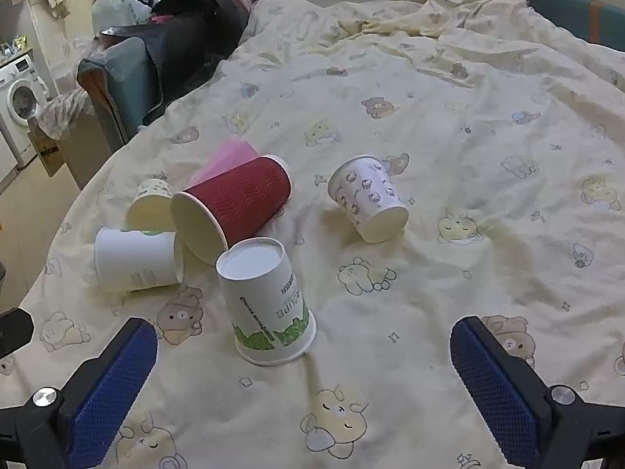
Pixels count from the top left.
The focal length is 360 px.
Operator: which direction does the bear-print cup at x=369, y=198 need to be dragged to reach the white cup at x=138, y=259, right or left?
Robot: left
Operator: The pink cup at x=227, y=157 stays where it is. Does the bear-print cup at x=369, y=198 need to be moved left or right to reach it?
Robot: left
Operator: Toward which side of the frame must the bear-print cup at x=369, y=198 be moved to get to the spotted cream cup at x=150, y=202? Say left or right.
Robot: left
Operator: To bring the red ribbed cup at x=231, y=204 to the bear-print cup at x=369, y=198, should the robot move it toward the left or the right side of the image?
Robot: right
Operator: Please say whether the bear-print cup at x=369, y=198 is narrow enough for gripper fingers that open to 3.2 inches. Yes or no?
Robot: yes
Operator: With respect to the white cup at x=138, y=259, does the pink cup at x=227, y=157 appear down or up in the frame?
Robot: up
